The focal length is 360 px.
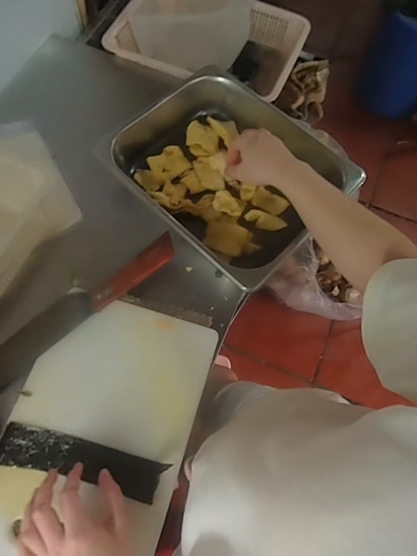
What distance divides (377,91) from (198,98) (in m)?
1.334

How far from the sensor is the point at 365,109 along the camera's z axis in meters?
1.718

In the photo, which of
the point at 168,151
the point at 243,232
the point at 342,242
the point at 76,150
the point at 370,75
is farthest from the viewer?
the point at 370,75

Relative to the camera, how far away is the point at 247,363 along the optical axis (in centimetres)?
127.2

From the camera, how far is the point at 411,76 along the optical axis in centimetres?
144.0

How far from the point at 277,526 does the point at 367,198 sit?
5.092ft

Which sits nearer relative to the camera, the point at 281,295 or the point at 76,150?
the point at 76,150

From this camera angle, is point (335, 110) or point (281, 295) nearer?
point (281, 295)

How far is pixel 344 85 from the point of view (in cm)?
186.5

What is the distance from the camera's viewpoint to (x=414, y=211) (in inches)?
65.72

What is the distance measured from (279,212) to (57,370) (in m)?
0.386

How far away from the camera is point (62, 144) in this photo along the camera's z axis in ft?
2.146

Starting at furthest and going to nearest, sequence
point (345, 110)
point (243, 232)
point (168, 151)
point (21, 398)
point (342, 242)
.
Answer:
point (345, 110) > point (168, 151) > point (243, 232) > point (21, 398) > point (342, 242)

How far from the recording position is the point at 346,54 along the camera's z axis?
1878 mm

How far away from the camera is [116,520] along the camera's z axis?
36.4 cm

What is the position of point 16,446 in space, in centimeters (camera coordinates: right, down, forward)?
(-22.7, 19.9, 42.4)

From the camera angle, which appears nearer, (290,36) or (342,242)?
(342,242)

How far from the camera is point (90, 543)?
13.47 inches

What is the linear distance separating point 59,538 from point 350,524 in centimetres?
30.0

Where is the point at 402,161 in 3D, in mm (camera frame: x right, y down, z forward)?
(878, -527, 1616)

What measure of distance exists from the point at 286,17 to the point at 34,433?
820 mm

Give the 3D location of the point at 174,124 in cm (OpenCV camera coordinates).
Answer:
(-5.9, -26.8, 62.4)

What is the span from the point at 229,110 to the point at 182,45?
0.240 meters
